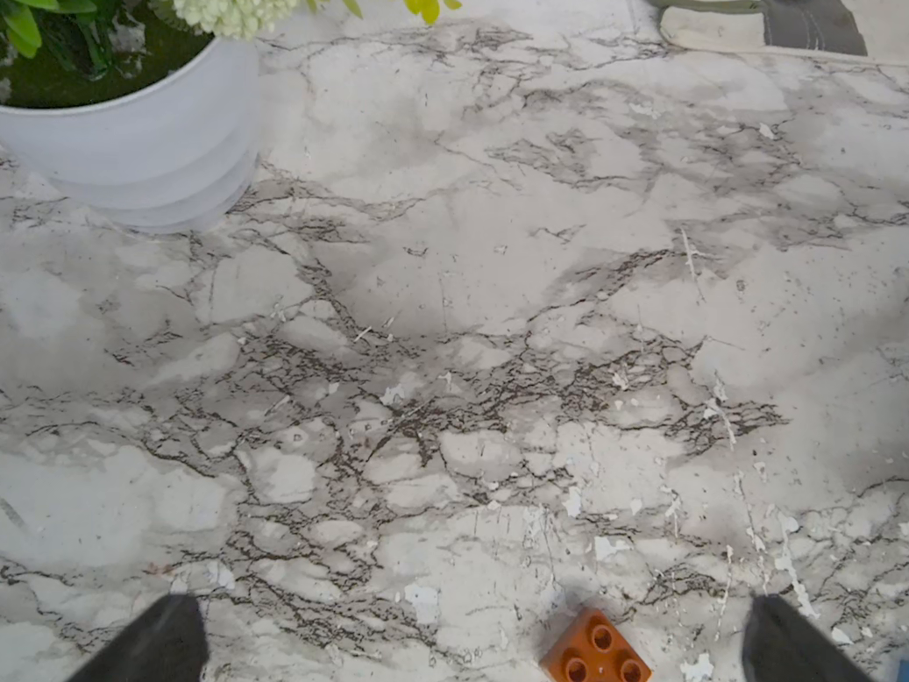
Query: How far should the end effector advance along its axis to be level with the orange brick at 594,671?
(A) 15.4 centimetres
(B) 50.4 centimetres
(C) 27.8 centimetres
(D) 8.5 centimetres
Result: D
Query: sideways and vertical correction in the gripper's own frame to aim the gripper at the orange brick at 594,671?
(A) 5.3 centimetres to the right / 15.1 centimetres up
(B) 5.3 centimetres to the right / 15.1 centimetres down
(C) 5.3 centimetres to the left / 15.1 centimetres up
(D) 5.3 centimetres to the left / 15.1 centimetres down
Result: B
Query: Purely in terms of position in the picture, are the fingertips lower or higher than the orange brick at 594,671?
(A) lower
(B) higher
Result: B
